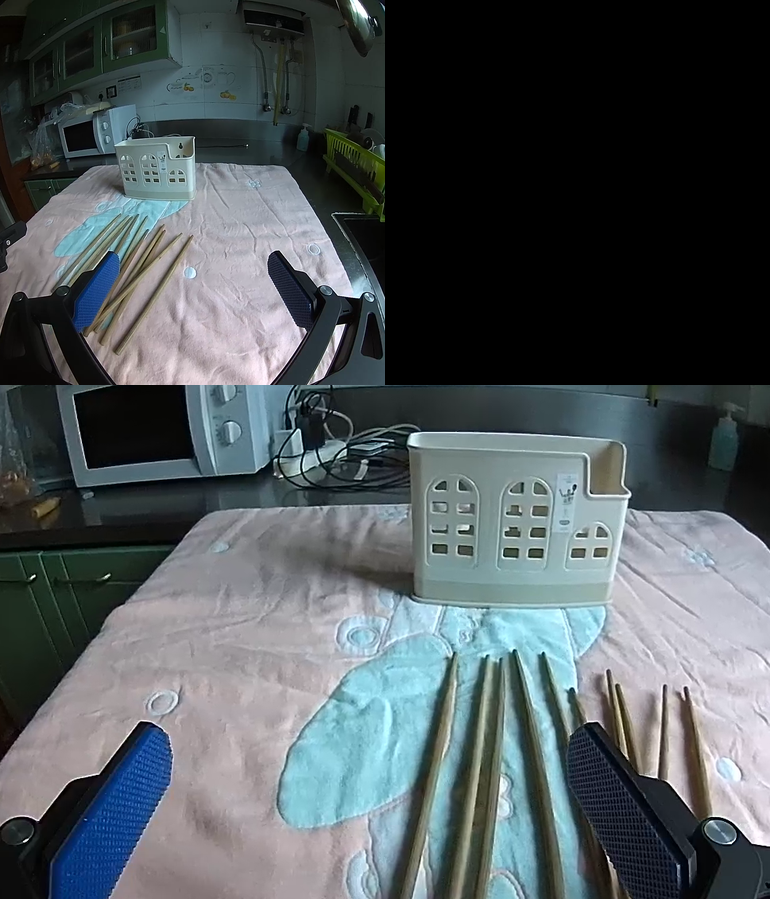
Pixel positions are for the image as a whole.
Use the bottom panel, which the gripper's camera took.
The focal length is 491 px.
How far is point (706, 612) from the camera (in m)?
0.40
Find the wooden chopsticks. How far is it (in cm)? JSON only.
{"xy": [491, 806], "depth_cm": 24.9}
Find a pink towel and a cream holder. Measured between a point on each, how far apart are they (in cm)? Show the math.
Pink towel: at (246, 647), depth ~ 39.6 cm
Cream holder: at (515, 519), depth ~ 39.3 cm
Gap across the image ~ 24.8 cm
Depth gap = 39.6 - 39.3 = 0.3 cm
Distance = sqrt(gap across the image**2 + depth gap**2) = sqrt(24.8**2 + 0.3**2) = 24.8 cm
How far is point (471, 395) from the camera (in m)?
1.08
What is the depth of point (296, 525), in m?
0.62
